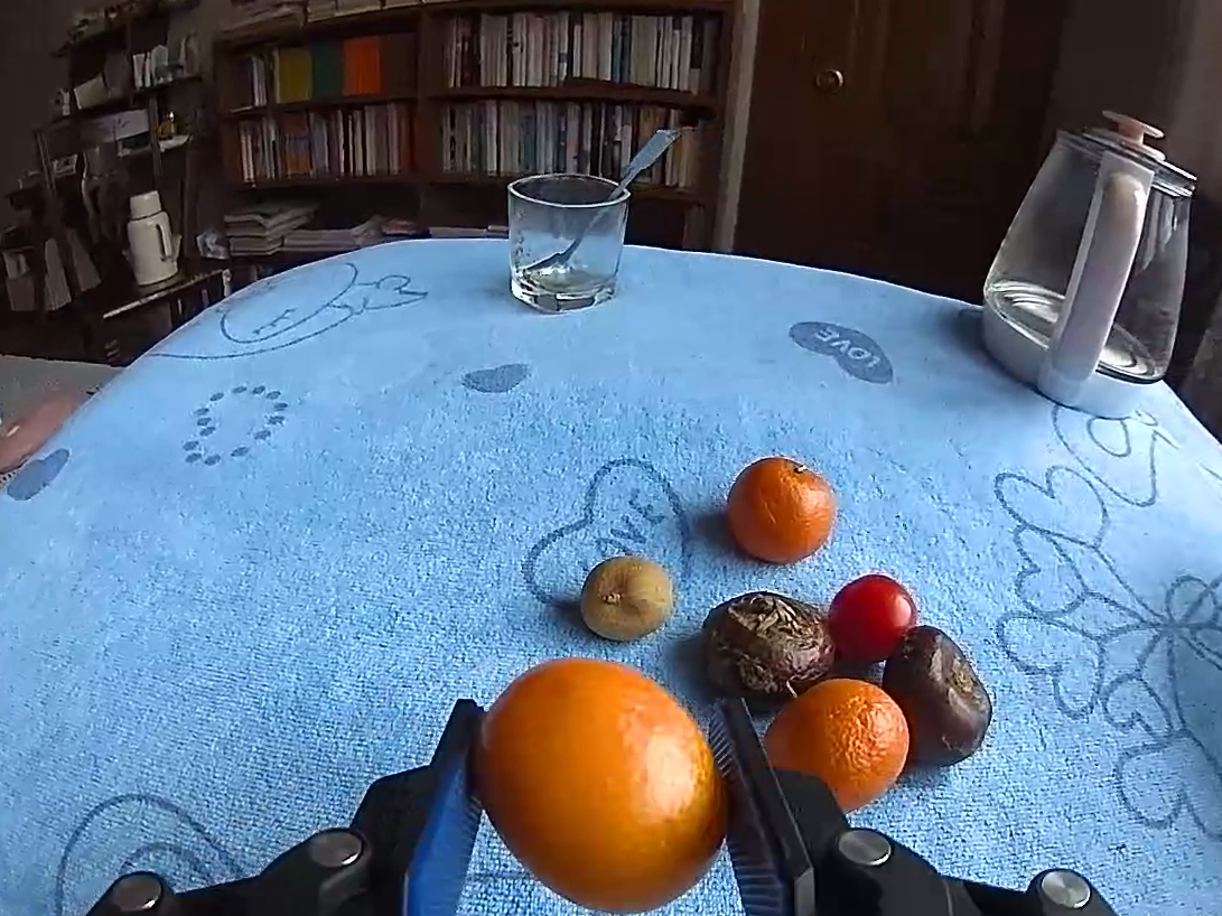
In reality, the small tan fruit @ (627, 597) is 2.9 cm wide.
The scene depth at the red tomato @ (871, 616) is 20.4 cm.
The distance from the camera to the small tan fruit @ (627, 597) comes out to 20.5 cm.
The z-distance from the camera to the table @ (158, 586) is 20.9 cm.
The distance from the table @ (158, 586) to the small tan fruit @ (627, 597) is 16.6 cm.
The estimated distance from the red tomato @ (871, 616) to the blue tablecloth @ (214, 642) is 21.1 cm.
